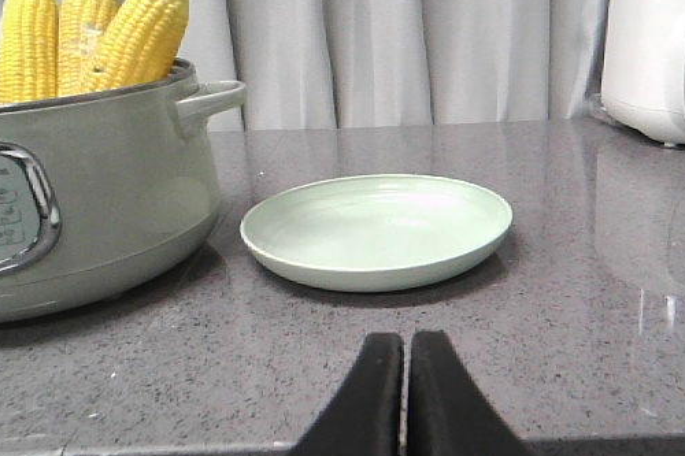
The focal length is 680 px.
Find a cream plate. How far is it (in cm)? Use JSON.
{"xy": [363, 233], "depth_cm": 51.7}
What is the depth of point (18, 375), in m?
0.36
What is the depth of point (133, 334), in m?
0.40
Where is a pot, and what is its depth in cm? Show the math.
Location: (96, 189)
Edges: (81, 96), (127, 288)
Apparent size = √((127 − 81)² + (288 − 96)²) = 197 px
True size ≈ 11.9 cm
Distance = focal length × true size ÷ apparent size = 680 × 11.9 ÷ 197 = 41.1 cm
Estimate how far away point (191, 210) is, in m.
0.45
